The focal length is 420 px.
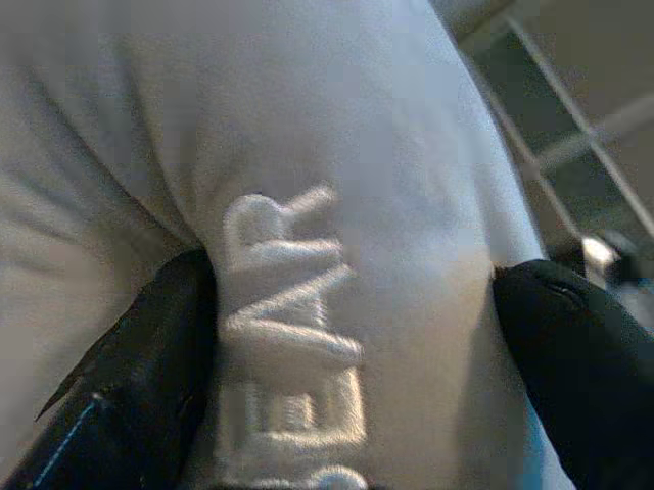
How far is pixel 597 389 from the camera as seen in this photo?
0.072 metres

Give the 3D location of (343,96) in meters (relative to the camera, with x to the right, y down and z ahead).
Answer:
(0.003, -0.032, 0.091)

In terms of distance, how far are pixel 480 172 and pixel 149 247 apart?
0.083m

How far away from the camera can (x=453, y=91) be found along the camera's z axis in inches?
4.33

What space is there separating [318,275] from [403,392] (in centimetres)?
2.5

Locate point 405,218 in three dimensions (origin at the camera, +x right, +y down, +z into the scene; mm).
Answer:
(15, -6, 86)

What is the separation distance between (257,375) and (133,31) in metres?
0.072

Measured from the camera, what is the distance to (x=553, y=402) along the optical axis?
8.2 centimetres

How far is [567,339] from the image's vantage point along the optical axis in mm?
78

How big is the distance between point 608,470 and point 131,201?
10.7 cm

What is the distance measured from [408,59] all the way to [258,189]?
0.169 feet

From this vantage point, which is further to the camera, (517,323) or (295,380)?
(517,323)

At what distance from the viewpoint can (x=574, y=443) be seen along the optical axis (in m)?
0.078

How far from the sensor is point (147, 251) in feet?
0.319

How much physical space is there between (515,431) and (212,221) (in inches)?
2.91

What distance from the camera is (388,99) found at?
9.7 centimetres

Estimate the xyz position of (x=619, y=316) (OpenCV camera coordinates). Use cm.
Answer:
(5.0, 1.2, 7.3)

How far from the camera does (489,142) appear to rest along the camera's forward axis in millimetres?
117

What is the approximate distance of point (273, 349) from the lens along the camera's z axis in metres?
0.068
